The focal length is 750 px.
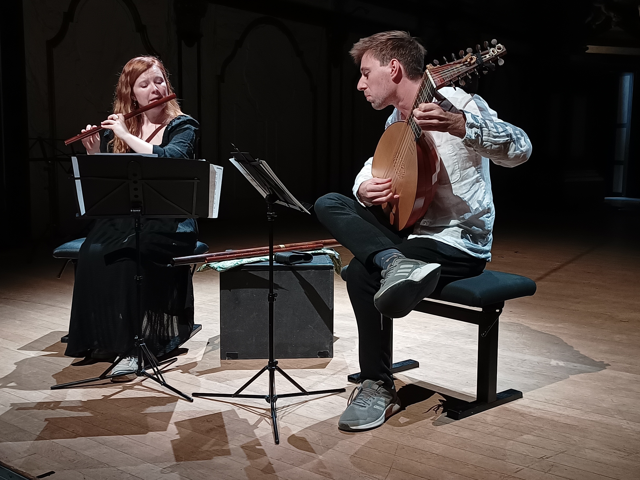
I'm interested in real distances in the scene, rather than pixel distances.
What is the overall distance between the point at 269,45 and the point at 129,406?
623cm

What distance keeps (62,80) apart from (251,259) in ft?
12.8

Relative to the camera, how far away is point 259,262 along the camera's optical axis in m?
2.93

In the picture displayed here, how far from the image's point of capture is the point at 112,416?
2370 millimetres

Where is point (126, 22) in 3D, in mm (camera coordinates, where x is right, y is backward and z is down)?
(-1695, -6565, -1906)

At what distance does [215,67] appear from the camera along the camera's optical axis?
24.8 feet

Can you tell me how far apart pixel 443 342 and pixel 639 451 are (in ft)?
4.10

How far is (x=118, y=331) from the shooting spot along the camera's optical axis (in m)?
2.86

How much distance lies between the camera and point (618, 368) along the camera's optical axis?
2.86 meters

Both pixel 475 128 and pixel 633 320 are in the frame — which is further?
pixel 633 320

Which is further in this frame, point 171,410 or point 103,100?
point 103,100

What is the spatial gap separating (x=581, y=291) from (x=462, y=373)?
1.83 m

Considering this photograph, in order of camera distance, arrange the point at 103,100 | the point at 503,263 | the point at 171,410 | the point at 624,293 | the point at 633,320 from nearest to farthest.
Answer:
the point at 171,410, the point at 633,320, the point at 624,293, the point at 503,263, the point at 103,100

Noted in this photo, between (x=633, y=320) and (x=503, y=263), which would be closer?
(x=633, y=320)

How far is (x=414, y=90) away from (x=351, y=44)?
6.67 metres

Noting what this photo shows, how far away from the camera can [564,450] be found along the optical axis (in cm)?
208

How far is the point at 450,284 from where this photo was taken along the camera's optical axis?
2.31 m

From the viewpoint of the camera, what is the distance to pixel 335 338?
3.34m

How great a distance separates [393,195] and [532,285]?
537 mm

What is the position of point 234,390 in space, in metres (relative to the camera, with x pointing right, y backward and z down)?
(-0.30, -2.61, 0.53)

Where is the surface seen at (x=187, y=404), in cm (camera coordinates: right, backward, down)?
(-44, -248, 54)

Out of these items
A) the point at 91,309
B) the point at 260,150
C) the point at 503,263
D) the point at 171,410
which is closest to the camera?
the point at 171,410

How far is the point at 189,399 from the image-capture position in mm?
2514
